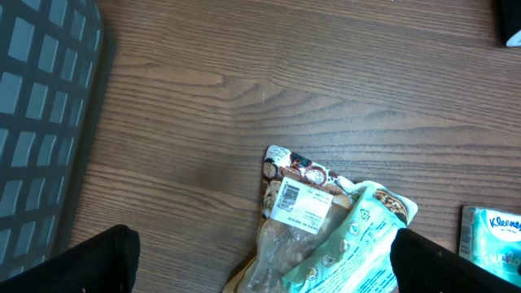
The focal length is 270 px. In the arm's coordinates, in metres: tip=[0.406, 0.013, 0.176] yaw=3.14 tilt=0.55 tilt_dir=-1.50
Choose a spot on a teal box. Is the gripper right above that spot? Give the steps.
Teal box: at (491, 226)
Where the gripper would land: (267, 198)
Gap right in the picture ≈ 0.209 m
Gap up in the picture ≈ -0.025 m
Picture right, in the arm's axes = (cos(yaw), sin(yaw)) = (cos(3.14), sin(3.14)) = (-1.000, 0.002)
Picture up, in the arm's axes = (-sin(yaw), cos(yaw)) = (-0.002, -1.000)
Move = gap right · picture right + gap up · picture up = 0.209 · (-1.000, 0.002) + (-0.025) · (-0.002, -1.000) = (-0.209, 0.025) m
Target = tip + move = (0.406, 0.013) + (-0.209, 0.025) = (0.197, 0.038) m
Distance to move = √((-0.209)² + 0.025²) = 0.210 m
Lined up (within 0.02 m)? 0.210 ≥ 0.02, so no
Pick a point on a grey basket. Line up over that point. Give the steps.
Grey basket: at (51, 28)
Where the gripper would land: (267, 198)
Gap right in the picture ≈ -0.156 m
Gap up in the picture ≈ 0.126 m
Picture right, in the arm's axes = (cos(yaw), sin(yaw)) = (cos(3.14), sin(3.14)) = (-1.000, 0.002)
Picture up, in the arm's axes = (-sin(yaw), cos(yaw)) = (-0.002, -1.000)
Move = gap right · picture right + gap up · picture up = -0.156 · (-1.000, 0.002) + 0.126 · (-0.002, -1.000) = (0.156, -0.126) m
Target = tip + move = (0.406, 0.013) + (0.156, -0.126) = (0.562, -0.113) m
Distance to move = √(0.156² + (-0.126)²) = 0.201 m
Already lined up (within 0.02 m)? 0.201 ≥ 0.02, so no
